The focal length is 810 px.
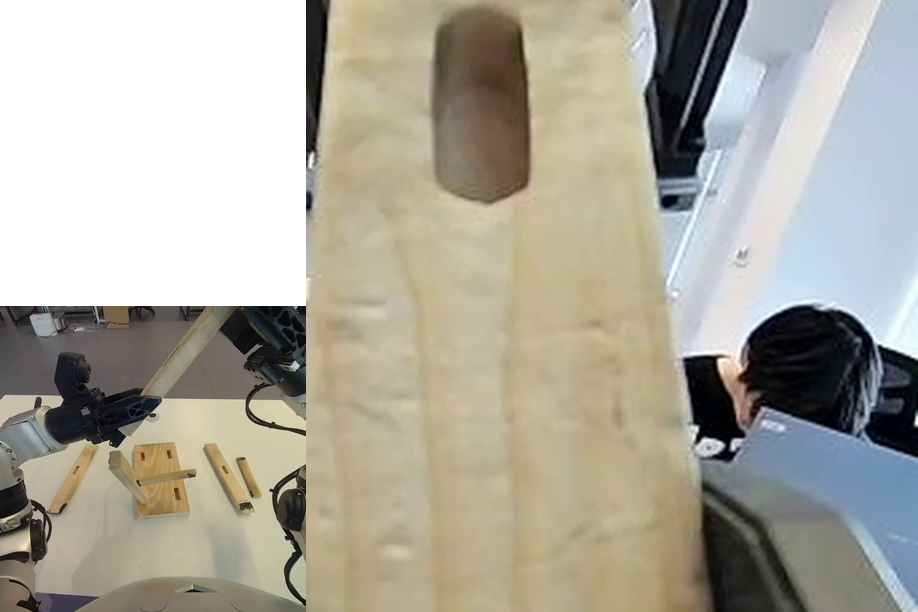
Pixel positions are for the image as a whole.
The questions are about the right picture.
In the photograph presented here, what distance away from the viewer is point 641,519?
0.076 metres

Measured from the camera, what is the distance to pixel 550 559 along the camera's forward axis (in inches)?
2.86

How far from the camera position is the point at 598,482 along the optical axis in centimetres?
7.7

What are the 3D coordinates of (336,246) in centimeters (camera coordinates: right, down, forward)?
(-2.9, -0.7, 8.6)

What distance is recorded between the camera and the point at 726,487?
7.8 centimetres

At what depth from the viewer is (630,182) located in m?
0.094

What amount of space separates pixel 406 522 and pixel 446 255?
3.0 cm

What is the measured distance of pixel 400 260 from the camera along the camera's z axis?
0.086 meters

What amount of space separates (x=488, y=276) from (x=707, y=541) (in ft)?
0.115

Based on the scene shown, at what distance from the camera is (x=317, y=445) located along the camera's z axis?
2.96 inches

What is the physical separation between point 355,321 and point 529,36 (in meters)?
0.041

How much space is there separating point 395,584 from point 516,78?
0.063 metres

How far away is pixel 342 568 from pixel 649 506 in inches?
1.17

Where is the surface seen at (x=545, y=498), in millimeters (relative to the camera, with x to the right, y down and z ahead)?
(-6, 18, 76)

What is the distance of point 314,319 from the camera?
0.270 ft

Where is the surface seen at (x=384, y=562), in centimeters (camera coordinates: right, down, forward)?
(-2.1, 2.3, 7.0)

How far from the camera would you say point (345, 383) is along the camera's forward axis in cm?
7.9

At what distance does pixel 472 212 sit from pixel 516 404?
0.075 feet
